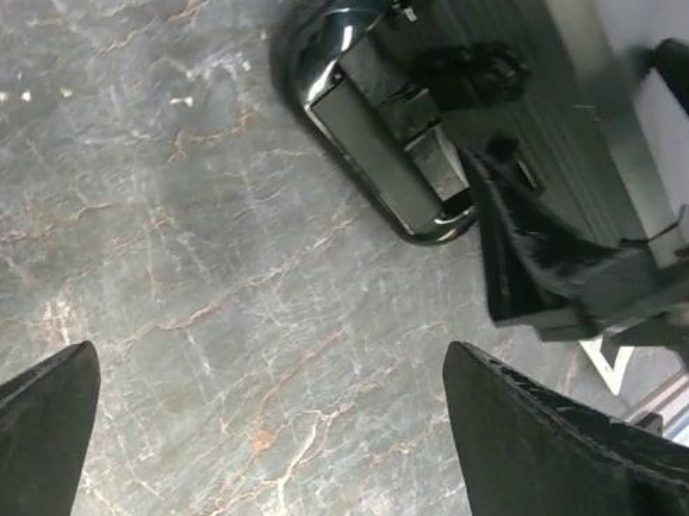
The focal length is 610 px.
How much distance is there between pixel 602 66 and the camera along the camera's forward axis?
0.253 meters

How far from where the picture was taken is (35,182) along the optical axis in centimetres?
19.3

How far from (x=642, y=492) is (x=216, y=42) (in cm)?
21.6

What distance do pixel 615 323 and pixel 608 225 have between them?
0.589ft

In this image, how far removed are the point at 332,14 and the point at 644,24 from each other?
0.438ft

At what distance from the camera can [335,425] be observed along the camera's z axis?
0.307 metres

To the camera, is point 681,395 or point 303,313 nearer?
point 303,313

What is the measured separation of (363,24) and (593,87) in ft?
0.316

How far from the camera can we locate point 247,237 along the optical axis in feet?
0.842

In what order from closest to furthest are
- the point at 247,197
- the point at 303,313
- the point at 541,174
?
1. the point at 247,197
2. the point at 303,313
3. the point at 541,174

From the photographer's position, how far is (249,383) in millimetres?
265

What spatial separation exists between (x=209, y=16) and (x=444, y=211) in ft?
0.482

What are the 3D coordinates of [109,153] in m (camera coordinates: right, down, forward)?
(-0.084, -0.038, 0.211)

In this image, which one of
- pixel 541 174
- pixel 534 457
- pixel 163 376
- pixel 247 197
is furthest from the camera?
pixel 541 174

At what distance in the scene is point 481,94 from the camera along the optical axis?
27.0 centimetres

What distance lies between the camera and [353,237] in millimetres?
302

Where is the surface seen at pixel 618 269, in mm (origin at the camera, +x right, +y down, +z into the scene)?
(71, 3, 168)

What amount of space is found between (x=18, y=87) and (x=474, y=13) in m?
0.171

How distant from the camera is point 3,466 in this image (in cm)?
9.0

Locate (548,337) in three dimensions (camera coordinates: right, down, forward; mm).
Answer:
(66, 26, 205)

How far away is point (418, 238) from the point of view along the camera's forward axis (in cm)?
31.1

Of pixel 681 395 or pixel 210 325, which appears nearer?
pixel 210 325

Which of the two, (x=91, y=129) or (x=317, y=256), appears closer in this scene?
(x=91, y=129)
